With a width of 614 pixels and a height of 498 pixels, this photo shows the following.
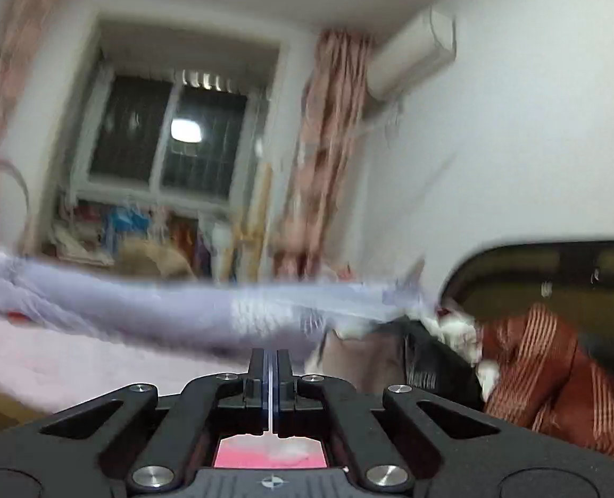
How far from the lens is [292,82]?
2.625 metres

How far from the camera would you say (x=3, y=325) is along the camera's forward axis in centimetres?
63.4

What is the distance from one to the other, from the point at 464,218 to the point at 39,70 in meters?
2.780

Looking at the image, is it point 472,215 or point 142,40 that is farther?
point 142,40

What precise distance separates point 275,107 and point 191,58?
114.1 centimetres

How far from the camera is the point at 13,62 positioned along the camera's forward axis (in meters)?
1.882

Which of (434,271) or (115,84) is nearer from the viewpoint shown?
(434,271)

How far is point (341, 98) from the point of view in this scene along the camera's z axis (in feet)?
8.255

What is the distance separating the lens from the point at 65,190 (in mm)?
2669

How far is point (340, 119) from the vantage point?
2.511 metres

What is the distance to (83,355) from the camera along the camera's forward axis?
642 mm

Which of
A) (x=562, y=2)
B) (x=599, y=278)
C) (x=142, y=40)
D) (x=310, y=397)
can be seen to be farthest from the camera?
(x=142, y=40)

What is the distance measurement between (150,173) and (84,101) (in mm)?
836

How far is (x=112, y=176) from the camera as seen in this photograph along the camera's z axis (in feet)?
9.690

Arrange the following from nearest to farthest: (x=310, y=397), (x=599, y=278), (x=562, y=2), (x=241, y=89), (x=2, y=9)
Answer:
(x=310, y=397), (x=599, y=278), (x=562, y=2), (x=2, y=9), (x=241, y=89)

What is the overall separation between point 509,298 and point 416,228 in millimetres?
869

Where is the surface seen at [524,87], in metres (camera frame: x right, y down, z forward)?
(0.963, -0.711, 1.455)

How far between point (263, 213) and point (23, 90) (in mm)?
1899

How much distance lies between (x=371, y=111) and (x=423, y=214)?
109.7cm

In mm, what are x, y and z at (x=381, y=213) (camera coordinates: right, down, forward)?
(479, -226, 2514)

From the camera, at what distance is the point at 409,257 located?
7.046ft

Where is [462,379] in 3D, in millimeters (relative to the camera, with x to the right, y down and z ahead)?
(295, 240, 677)

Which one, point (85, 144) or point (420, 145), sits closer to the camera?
point (420, 145)
